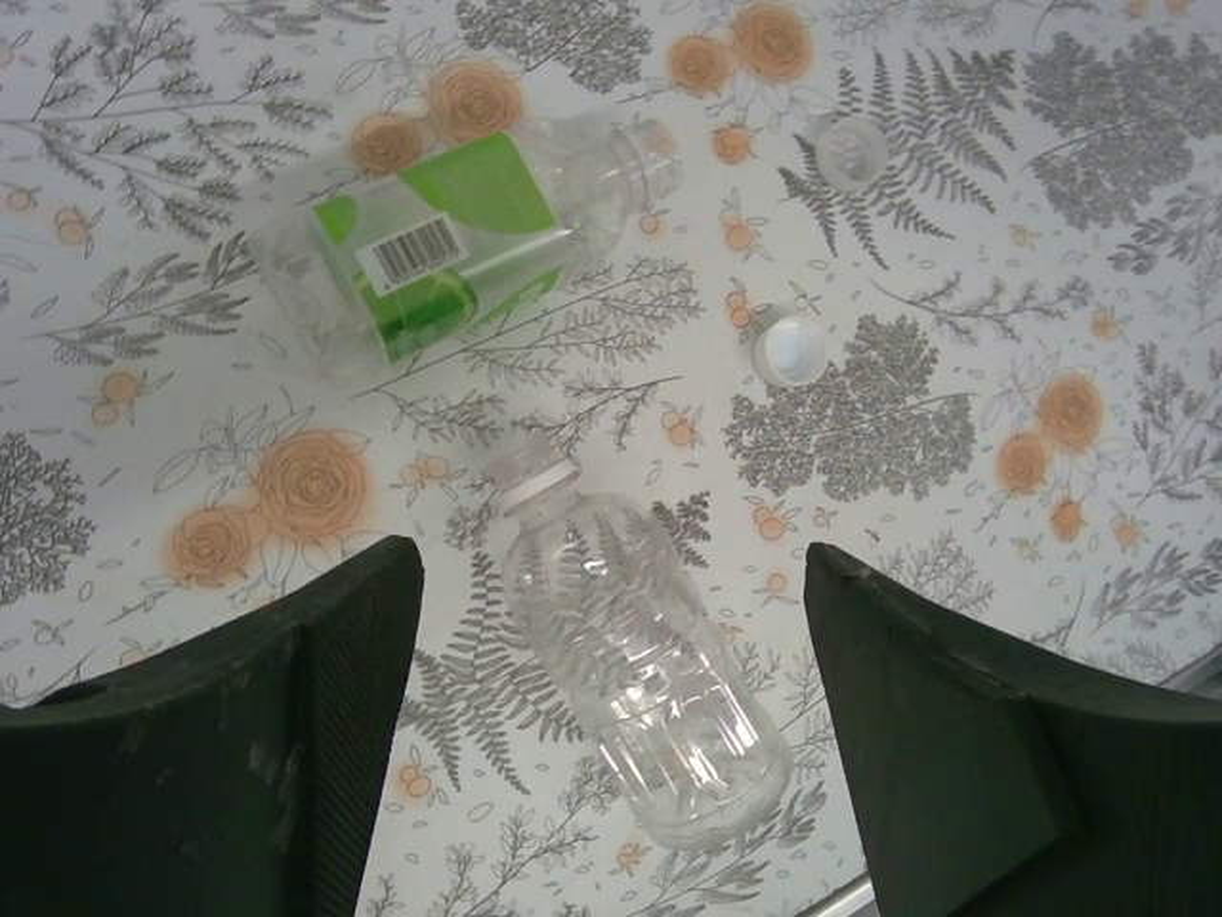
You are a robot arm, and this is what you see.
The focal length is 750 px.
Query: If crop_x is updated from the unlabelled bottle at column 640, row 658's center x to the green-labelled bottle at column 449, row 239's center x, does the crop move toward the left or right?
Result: left
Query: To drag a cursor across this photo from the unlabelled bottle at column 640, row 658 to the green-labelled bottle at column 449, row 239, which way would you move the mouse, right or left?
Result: left
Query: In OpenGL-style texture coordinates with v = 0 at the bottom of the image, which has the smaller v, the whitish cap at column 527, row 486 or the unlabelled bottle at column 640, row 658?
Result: the unlabelled bottle
